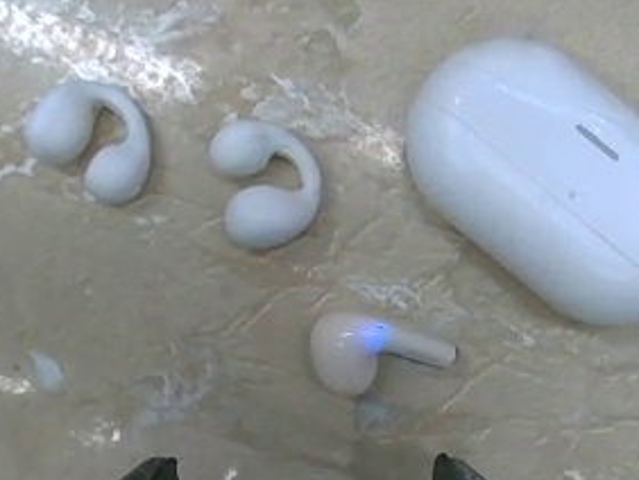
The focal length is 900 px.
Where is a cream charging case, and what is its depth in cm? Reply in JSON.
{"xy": [542, 166], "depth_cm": 17.0}
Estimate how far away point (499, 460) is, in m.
0.200
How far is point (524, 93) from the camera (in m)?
0.170
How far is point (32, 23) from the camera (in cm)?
20.0
